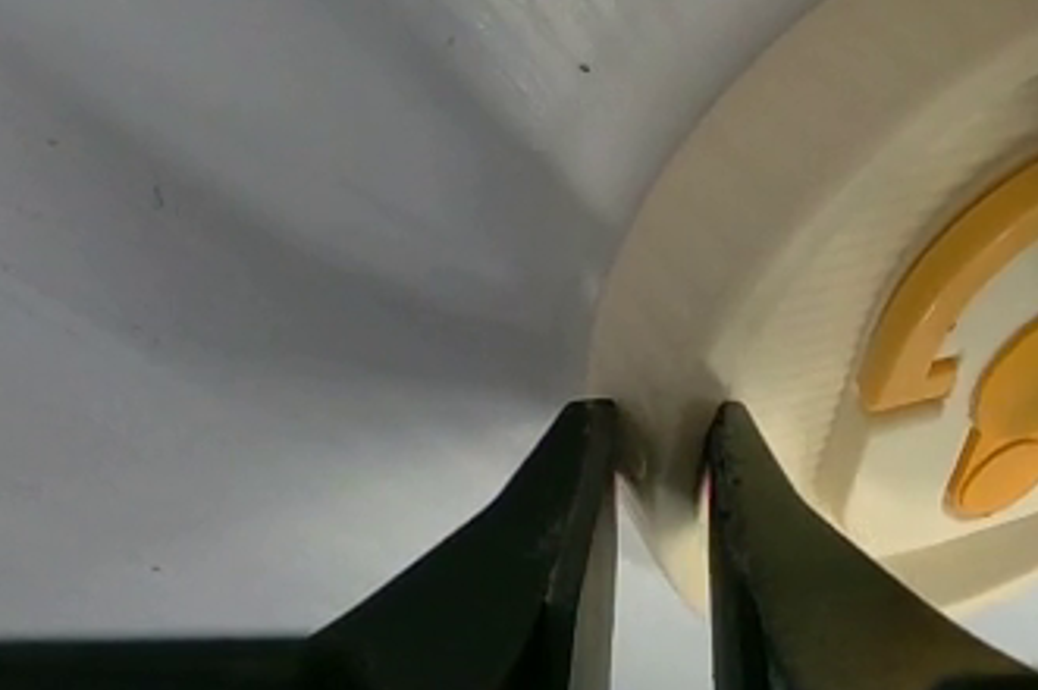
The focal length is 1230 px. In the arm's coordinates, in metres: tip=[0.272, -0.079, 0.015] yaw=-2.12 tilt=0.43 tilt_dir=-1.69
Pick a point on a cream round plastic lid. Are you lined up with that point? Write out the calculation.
Cream round plastic lid: at (989, 334)
Where the gripper would land: (654, 432)
Offset right in the image ≈ 0.042 m
Offset up in the image ≈ 0.008 m
Image right, in the arm's axes = (cos(yaw), sin(yaw)) = (cos(-2.12), sin(-2.12)) = (-0.522, -0.853)
Image up, in the arm's axes = (-sin(yaw), cos(yaw)) = (0.853, -0.522)
Move = offset right × image right + offset up × image up = 0.042 × (-0.522, -0.853) + 0.008 × (0.853, -0.522) = (-0.015, -0.040) m
Target = tip + move = (0.272, -0.079) + (-0.015, -0.040) = (0.257, -0.119) m
Length of the move = √((-0.015)² + (-0.040)²) = 0.043 m
Lined up (within 0.02 m)? 0.043 ≥ 0.02, so no
